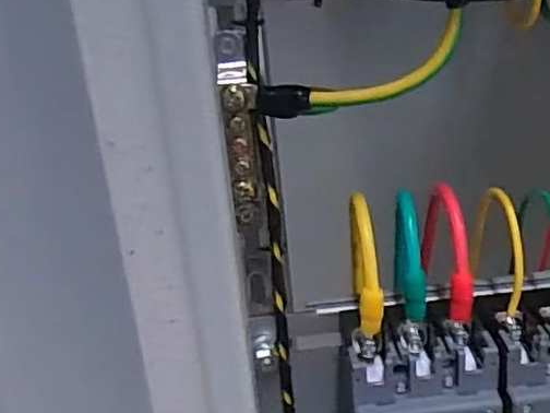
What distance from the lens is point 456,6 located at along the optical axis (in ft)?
1.01

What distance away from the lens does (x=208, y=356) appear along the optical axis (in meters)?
0.13

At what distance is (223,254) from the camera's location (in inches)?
5.48

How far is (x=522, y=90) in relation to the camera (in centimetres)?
53.6

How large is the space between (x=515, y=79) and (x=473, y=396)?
0.29 meters

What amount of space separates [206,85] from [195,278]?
1.43 inches

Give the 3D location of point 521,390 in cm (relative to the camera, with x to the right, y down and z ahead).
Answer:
(12.7, 9.4, 34.0)

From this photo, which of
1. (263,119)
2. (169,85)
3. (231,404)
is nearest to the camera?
(169,85)

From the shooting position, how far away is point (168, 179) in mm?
114

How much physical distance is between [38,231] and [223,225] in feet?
0.13

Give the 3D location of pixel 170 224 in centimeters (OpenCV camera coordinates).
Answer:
(-1.7, 0.3, 11.6)

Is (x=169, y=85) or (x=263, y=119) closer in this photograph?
(x=169, y=85)

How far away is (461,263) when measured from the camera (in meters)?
0.35

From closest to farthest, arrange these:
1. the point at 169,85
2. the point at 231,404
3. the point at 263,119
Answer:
the point at 169,85
the point at 231,404
the point at 263,119

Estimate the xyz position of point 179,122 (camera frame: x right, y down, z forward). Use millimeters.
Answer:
(-16, -15, 119)

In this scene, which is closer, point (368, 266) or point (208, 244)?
point (208, 244)

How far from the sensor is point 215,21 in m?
0.33

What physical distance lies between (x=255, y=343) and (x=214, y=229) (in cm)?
26.5

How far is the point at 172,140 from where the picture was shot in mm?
117

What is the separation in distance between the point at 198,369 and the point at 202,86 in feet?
0.17

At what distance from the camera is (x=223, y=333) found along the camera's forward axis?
0.14 metres

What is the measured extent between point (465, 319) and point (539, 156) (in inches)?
9.79
